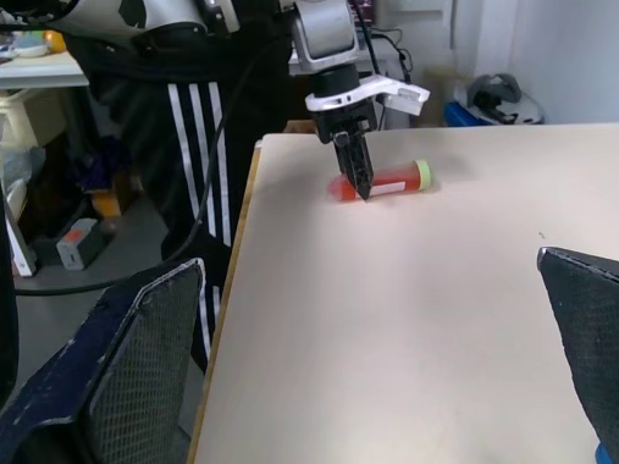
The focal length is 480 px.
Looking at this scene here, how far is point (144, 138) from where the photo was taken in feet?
2.769

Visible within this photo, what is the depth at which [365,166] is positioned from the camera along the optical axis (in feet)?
1.637

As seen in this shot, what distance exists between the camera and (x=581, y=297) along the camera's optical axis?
85 mm

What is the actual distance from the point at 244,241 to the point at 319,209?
91mm

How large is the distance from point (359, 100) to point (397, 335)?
240 mm

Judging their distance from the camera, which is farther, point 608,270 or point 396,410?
point 396,410

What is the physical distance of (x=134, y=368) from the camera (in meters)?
0.069

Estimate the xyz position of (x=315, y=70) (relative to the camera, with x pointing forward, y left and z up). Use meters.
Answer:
(0.463, -0.006, 0.155)

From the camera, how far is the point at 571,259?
8.9 cm

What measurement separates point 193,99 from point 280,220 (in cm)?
40.3

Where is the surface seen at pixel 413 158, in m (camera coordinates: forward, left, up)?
(0.606, -0.131, 0.094)

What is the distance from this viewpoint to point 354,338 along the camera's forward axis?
0.345m

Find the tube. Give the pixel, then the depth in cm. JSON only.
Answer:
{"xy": [394, 176], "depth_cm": 53.3}

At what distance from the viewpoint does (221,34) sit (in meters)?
0.443

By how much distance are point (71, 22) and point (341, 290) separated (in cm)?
28.7

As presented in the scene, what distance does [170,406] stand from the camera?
0.081m

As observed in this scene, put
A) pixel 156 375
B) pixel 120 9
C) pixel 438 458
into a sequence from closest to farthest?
pixel 156 375
pixel 438 458
pixel 120 9

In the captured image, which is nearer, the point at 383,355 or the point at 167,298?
the point at 167,298
